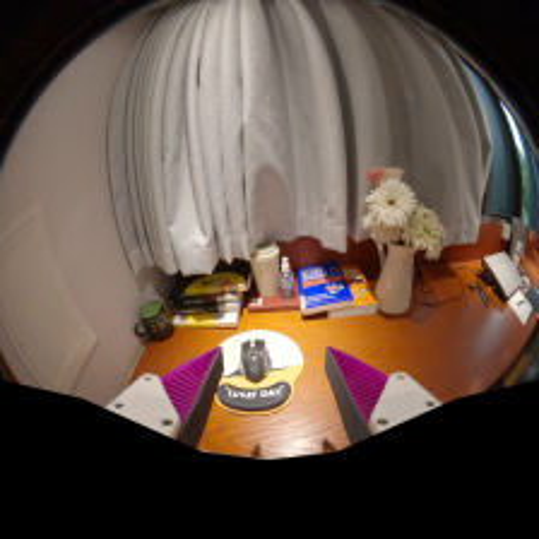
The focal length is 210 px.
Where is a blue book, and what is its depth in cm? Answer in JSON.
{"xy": [323, 287], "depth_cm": 61.0}
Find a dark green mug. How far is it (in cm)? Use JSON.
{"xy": [155, 323], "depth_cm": 52.1}
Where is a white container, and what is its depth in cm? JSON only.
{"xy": [265, 258], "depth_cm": 57.4}
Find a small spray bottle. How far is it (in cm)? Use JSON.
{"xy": [287, 277], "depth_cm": 59.1}
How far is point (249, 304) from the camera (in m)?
0.638
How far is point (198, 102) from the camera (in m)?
0.337
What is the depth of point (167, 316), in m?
0.562
